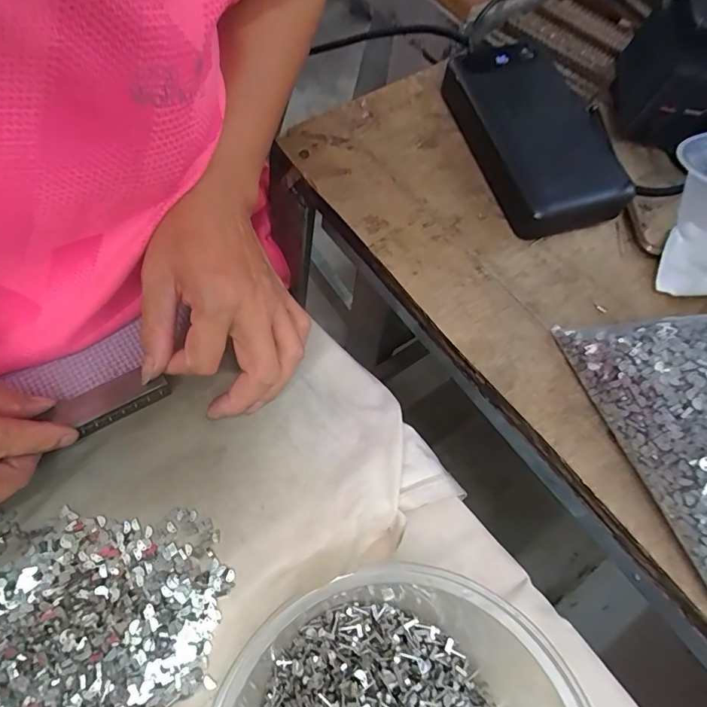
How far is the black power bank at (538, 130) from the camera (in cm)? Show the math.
Opposite edges: (486, 43), (583, 228)
True span ≈ 14.8 cm
Apparent span = sqrt((583 - 486)^2 + (228 - 43)^2) = 209 px
Focal length ≈ 440 px
Distance from the camera = focal length * true span / apparent span = 440 * 14.8 / 209 = 31.2 cm
